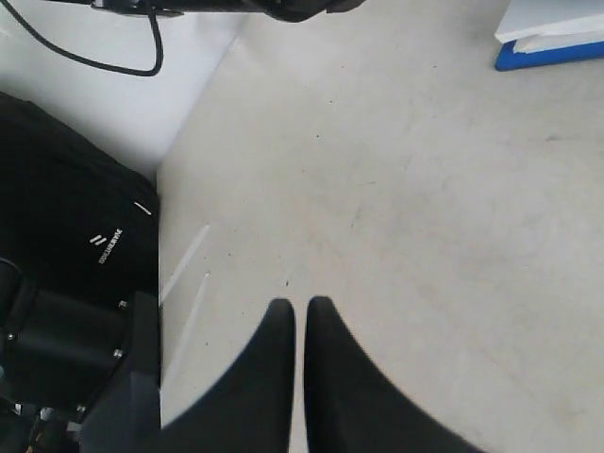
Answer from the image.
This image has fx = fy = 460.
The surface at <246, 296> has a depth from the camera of 13.9 inches.
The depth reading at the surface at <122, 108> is 32.1 inches.
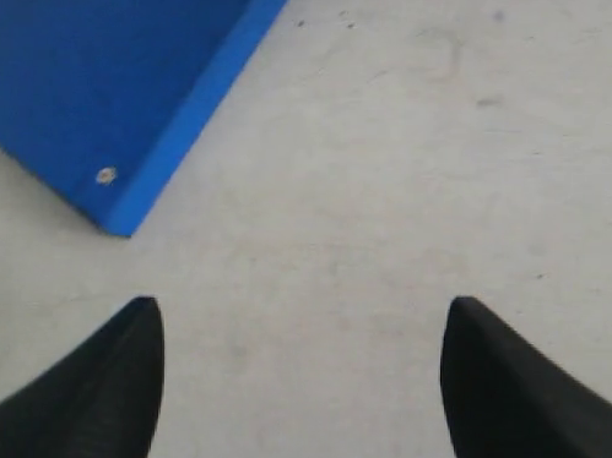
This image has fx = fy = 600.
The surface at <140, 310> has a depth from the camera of 4.2 inches.
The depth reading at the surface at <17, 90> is 10.8 inches.
